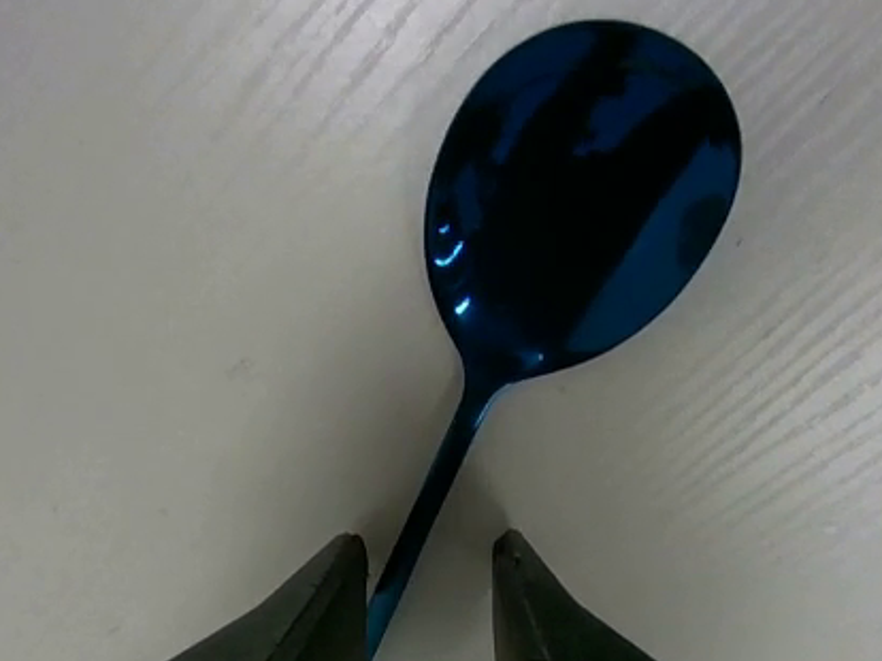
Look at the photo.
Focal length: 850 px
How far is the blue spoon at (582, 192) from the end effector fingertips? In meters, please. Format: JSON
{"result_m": 0.066}
